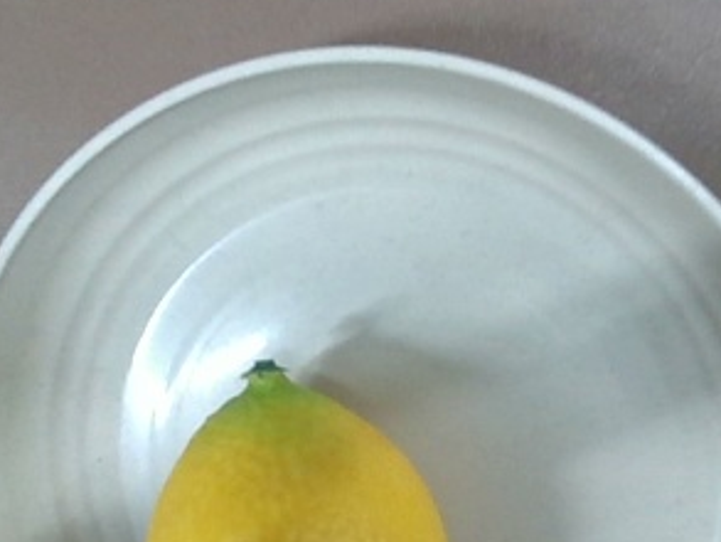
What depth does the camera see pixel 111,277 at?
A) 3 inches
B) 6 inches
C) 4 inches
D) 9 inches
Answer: D
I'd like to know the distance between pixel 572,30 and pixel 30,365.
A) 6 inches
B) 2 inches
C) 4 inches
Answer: A
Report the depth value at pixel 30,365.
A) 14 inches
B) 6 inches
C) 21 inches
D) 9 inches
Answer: D
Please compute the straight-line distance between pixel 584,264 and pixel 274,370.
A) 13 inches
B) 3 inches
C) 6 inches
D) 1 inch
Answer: B
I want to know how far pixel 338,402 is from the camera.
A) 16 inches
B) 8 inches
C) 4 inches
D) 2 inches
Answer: B
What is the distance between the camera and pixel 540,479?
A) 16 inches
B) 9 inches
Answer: B
